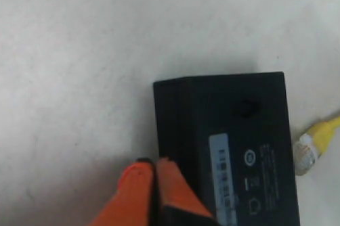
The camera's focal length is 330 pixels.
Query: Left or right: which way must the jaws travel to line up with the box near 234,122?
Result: right
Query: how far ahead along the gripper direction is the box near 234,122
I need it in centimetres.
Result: 0.7
